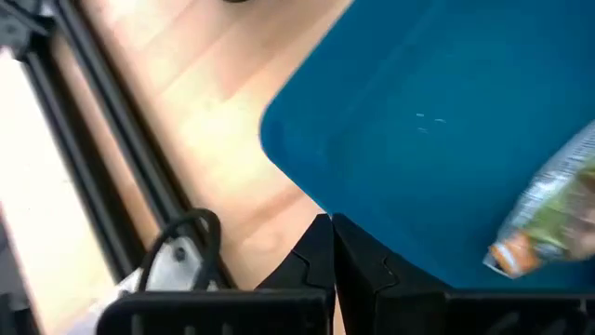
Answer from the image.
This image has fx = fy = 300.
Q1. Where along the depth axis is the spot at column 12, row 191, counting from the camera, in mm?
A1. Roughly 280 mm

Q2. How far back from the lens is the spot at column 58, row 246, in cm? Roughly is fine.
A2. Roughly 26 cm

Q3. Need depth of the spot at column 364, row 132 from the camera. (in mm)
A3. Roughly 185 mm

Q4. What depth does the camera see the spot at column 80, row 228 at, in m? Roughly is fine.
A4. Roughly 0.25 m

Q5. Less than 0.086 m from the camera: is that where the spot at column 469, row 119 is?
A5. No

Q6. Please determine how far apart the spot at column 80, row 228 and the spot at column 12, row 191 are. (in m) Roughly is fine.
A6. Roughly 0.09 m

